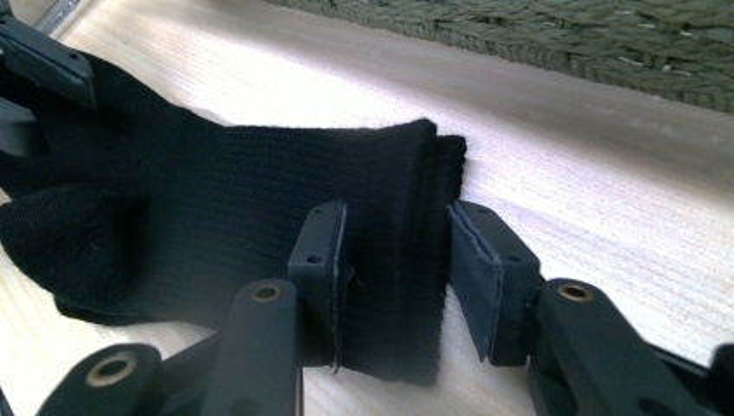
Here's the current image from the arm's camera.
Find the depth of pixel [96, 28].
A: 18.8 inches
B: 9.4 inches
C: 74.6 inches
D: 37.4 inches
B
pixel [319, 210] or pixel [28, 65] nearer to camera
A: pixel [319, 210]
B: pixel [28, 65]
A
What is the direct line distance between the ribbed cuff at [390, 198] and pixel [28, 65]?
A: 11.1 inches
B: 6.6 inches
B
I want to know how far pixel [303, 274] is from pixel [459, 52].
A: 2.1 inches
B: 4.3 inches
C: 8.6 inches
B
Depth of pixel [459, 52] from the viewer?
A: 5.5 inches
B: 10.4 inches
C: 19.9 inches
D: 38.1 inches
A
How far from the camera would you say the ribbed cuff at [390, 198] is?
A: 1.8 inches
B: 8.3 inches
C: 3.8 inches
D: 0.8 inches
C
Estimate depth: pixel [314, 195].
A: 4.4 inches
B: 2.1 inches
A
